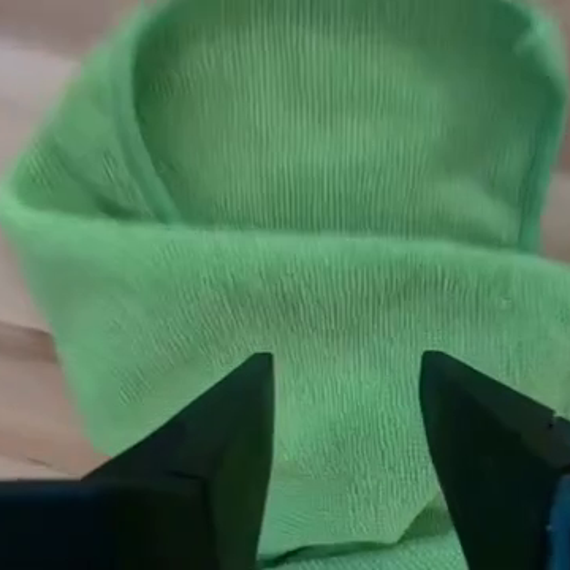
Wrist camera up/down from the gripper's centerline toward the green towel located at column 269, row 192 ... up
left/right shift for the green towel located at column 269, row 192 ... 2 cm left
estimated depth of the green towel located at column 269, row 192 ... 14 cm
